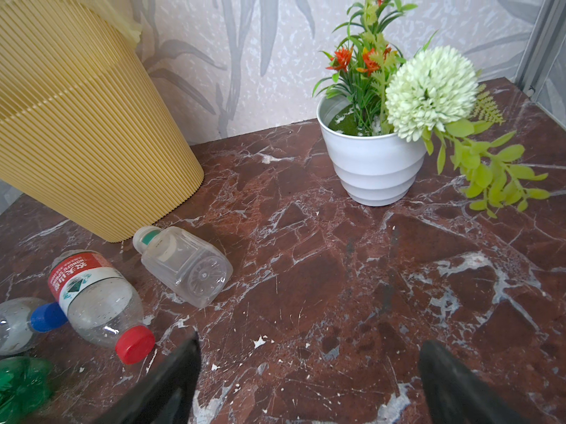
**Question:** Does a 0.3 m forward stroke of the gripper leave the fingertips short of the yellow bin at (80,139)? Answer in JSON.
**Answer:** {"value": false}

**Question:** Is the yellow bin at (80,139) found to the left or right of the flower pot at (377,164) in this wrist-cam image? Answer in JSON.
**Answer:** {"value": "left"}

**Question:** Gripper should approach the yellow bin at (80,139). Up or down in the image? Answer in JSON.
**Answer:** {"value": "up"}

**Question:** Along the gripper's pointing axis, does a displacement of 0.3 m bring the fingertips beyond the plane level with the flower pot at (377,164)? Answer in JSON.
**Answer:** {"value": true}

